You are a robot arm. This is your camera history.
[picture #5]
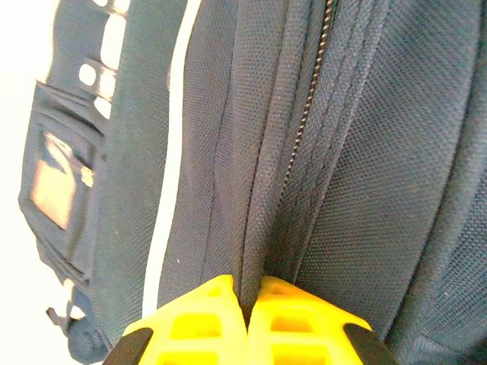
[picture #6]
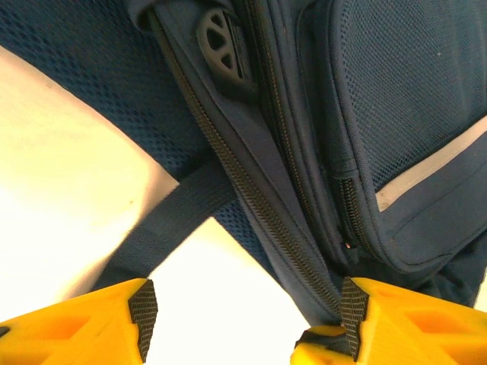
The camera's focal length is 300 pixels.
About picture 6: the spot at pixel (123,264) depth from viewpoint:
6 in
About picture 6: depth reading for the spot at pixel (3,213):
5 in
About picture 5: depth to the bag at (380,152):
3 in
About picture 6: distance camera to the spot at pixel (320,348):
5 in
